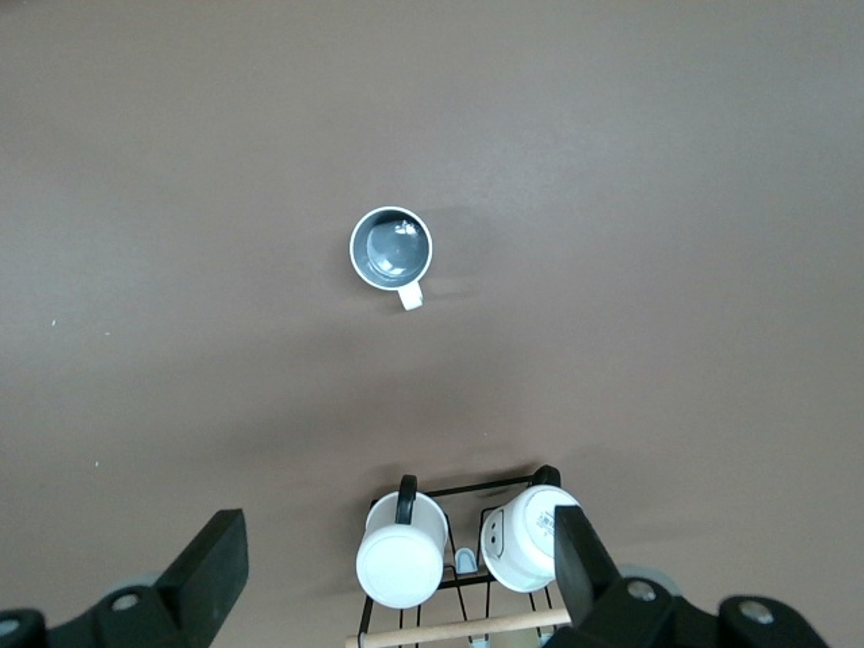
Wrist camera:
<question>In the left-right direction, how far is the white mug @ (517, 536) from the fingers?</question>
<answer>Right 9.5 centimeters.</answer>
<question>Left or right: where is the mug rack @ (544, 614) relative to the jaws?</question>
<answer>Right.</answer>
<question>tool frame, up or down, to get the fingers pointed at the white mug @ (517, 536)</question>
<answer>Down.</answer>
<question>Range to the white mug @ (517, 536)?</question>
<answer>51.4 centimeters.</answer>
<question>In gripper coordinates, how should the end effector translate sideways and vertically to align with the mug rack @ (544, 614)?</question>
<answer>Right 12.3 centimeters / down 26.7 centimeters.</answer>
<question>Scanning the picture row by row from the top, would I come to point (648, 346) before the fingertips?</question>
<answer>Yes.</answer>
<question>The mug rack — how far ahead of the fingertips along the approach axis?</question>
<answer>32.3 centimeters.</answer>
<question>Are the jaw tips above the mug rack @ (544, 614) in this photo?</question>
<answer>Yes.</answer>
